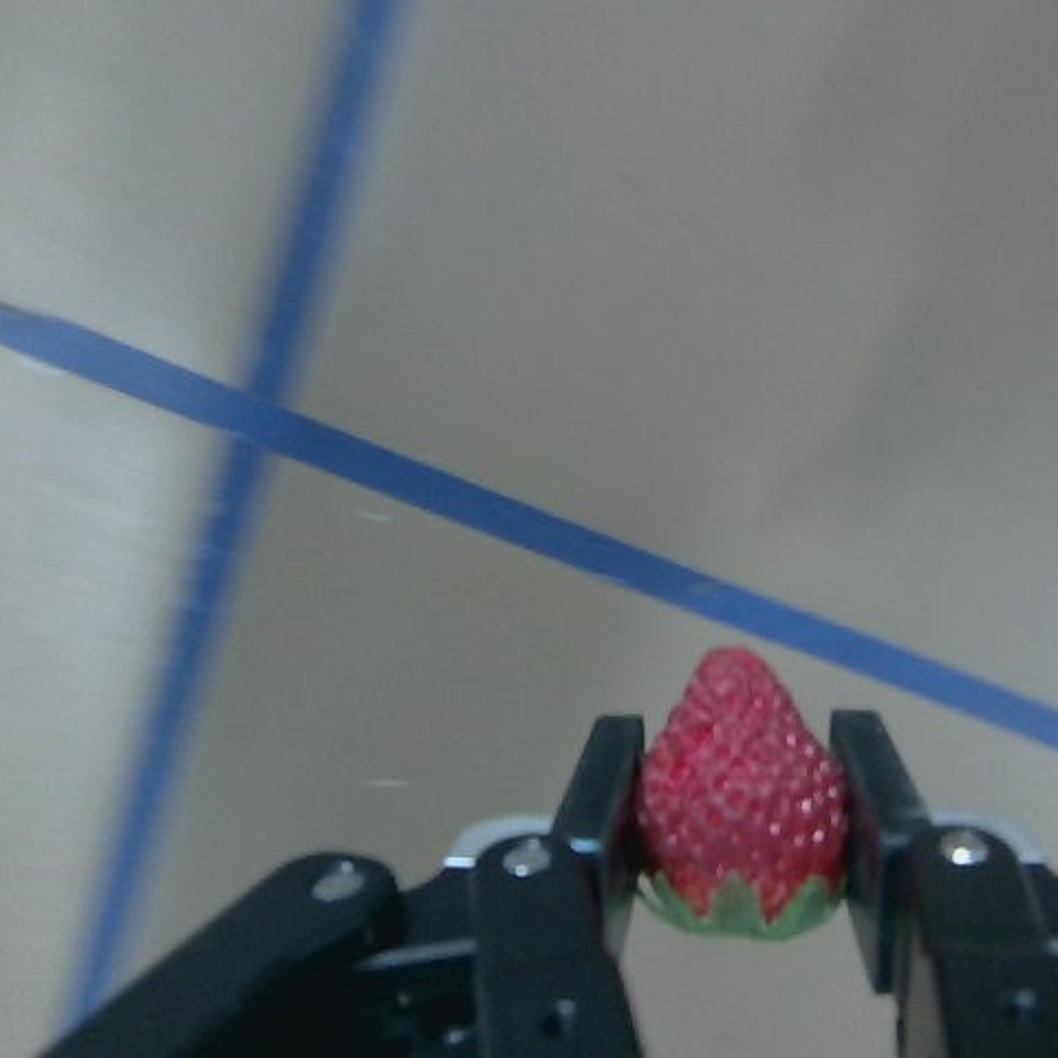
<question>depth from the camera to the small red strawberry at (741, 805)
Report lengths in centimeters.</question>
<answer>13.4 cm</answer>
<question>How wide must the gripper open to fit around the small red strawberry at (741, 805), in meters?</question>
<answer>0.028 m</answer>
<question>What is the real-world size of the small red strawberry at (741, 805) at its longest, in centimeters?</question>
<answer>3.9 cm</answer>
